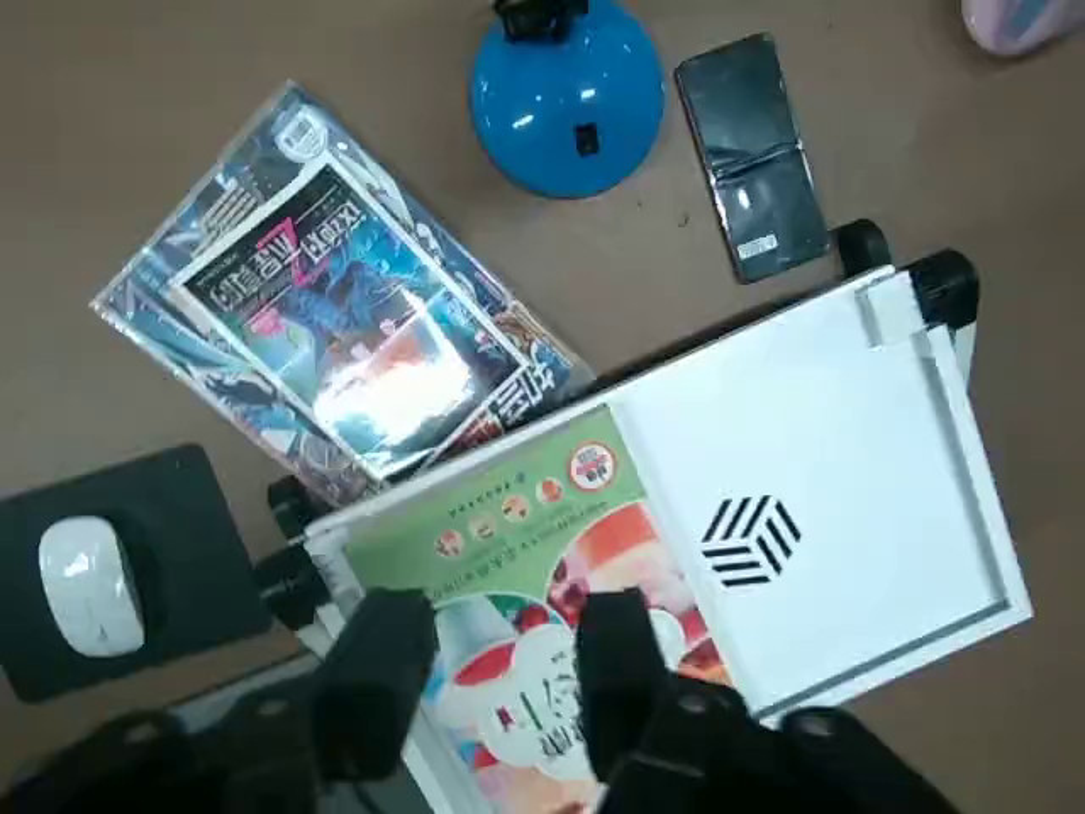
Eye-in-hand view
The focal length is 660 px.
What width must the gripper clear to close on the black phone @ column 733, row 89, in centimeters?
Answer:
~7.4 centimeters.
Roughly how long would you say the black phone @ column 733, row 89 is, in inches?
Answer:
~6.5 inches.
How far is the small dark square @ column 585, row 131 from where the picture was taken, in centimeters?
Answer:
~44.5 centimeters.
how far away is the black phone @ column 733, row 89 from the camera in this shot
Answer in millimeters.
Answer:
~477 millimeters.
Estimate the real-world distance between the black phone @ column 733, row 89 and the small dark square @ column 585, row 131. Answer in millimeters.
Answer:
~123 millimeters.
